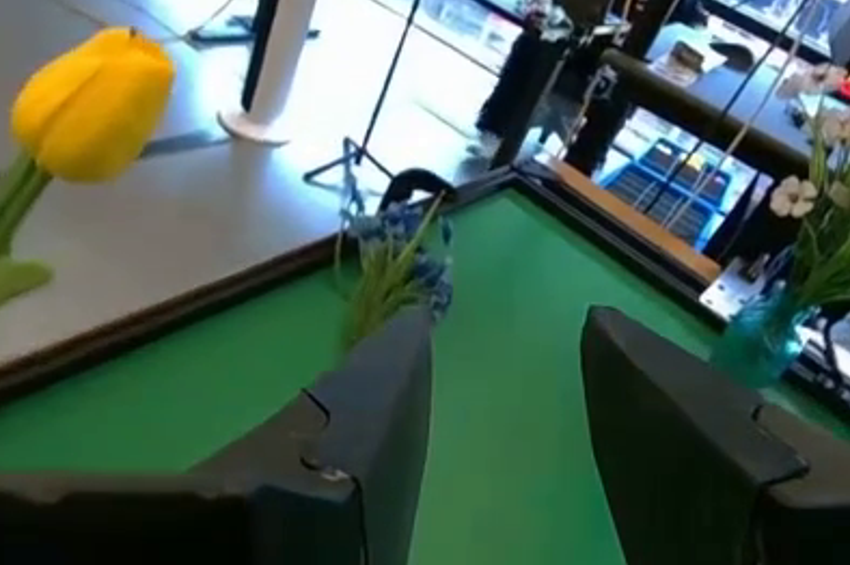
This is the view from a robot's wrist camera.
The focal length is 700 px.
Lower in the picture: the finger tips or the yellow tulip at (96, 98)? the finger tips
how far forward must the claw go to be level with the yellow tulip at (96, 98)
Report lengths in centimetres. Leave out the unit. 9.1
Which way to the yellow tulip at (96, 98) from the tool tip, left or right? left
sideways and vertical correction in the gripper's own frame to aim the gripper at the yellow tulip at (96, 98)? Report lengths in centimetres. left: 10.0, up: 2.0
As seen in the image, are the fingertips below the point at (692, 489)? no
